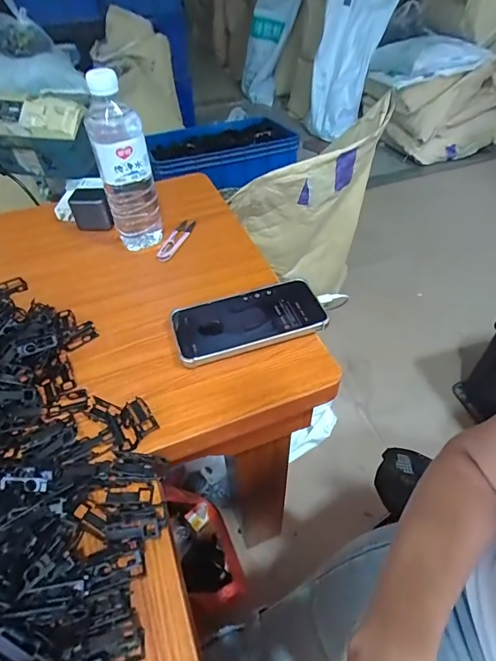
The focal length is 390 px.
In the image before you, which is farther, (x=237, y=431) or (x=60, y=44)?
(x=60, y=44)

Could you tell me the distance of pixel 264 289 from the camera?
46.8 cm

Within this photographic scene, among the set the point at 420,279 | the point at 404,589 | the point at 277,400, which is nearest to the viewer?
the point at 404,589

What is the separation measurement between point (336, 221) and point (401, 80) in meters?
1.392

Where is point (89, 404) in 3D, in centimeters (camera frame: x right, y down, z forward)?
(-15.6, 7.3, 38.7)

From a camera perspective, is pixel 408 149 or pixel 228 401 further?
pixel 408 149

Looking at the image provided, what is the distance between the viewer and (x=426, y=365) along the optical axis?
1115 millimetres

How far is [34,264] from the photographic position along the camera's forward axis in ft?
1.781

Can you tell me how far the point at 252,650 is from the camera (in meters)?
0.394

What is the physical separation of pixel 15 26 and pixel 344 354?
175.4cm

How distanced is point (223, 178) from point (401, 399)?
1.067 meters

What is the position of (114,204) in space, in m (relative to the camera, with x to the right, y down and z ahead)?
(-0.179, -0.169, 0.527)

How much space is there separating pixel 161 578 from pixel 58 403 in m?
0.194

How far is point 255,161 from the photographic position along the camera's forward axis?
1.486 meters

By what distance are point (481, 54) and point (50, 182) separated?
186.2 cm

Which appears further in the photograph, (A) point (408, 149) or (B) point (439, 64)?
(A) point (408, 149)

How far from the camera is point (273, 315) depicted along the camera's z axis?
43.7cm

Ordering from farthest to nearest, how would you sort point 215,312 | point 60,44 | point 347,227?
point 60,44 > point 347,227 > point 215,312

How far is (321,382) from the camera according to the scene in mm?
396

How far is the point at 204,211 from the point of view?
621 millimetres

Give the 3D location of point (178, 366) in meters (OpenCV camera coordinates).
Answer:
(-0.074, 0.038, 0.415)

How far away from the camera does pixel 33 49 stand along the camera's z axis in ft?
4.498

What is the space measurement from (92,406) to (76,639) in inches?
7.40
